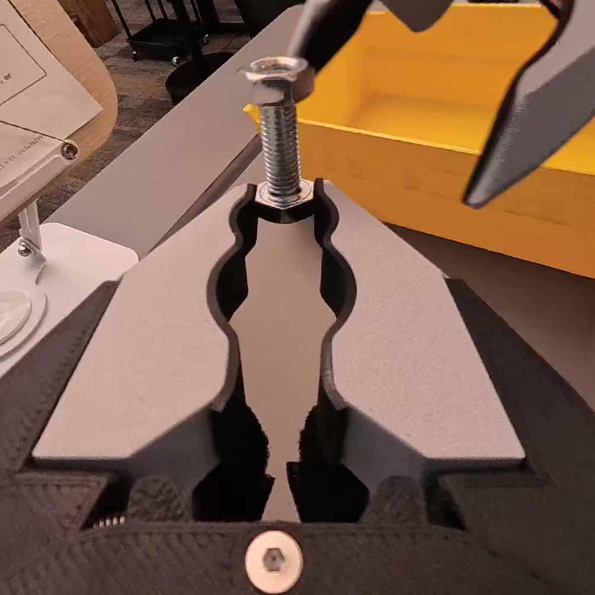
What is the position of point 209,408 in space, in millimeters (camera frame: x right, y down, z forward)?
(-13, 15, 73)

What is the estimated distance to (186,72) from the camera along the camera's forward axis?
2056 mm

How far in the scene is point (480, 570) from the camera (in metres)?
0.054

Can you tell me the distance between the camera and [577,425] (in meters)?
0.072

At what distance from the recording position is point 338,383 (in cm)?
7.7

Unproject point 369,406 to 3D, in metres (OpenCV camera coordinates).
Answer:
(0.011, 0.015, 0.074)

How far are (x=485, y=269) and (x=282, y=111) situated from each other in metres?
0.292

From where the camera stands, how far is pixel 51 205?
1.769m

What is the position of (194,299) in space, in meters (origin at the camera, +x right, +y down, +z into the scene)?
(-0.020, -0.001, 0.091)

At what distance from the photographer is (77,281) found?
436 mm

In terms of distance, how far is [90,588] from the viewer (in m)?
0.053

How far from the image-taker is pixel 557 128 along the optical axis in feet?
0.312

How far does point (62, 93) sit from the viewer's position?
31.8cm
